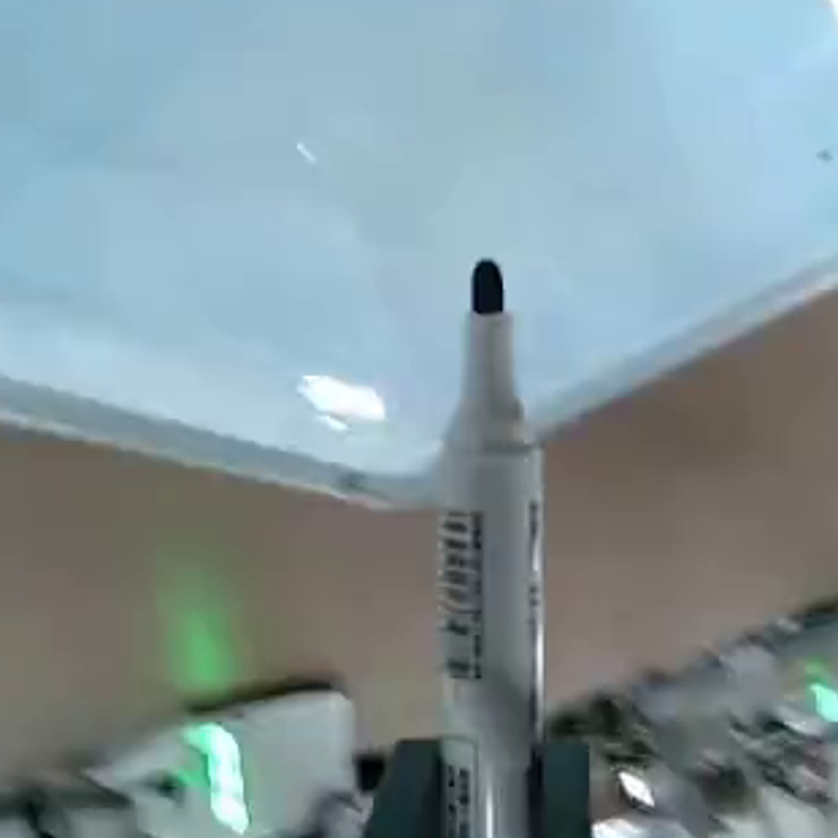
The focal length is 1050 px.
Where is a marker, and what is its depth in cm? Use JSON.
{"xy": [487, 528], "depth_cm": 13.8}
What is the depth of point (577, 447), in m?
0.54
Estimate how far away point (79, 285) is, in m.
0.28
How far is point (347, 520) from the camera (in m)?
0.55
